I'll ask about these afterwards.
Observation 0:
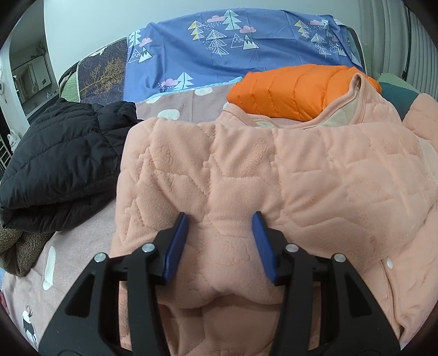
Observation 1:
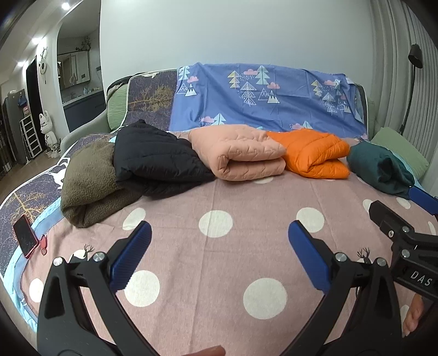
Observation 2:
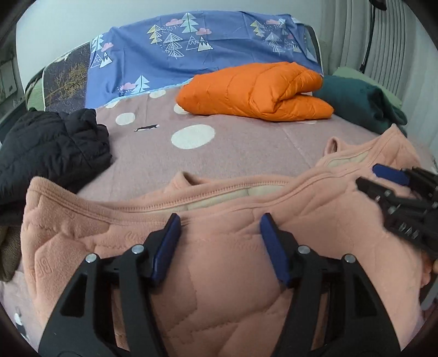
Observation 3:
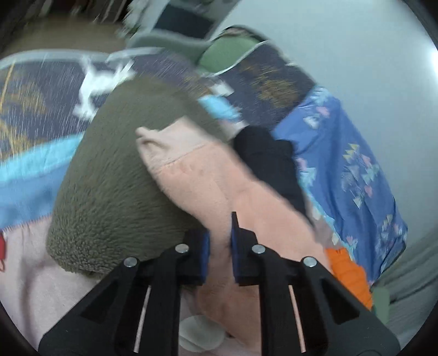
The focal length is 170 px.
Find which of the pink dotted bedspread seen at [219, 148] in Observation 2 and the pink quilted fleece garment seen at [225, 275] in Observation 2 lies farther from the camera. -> The pink dotted bedspread is deeper.
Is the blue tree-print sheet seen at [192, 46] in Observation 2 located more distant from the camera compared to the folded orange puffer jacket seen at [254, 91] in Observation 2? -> Yes.
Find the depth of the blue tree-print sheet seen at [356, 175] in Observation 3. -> Its depth is about 75.5 centimeters.
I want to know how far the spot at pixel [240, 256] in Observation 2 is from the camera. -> 9.3 centimeters from the camera.
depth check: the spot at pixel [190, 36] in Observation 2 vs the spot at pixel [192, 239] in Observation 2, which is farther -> The spot at pixel [190, 36] in Observation 2 sits farther back.
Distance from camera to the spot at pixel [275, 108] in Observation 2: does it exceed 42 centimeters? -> No.
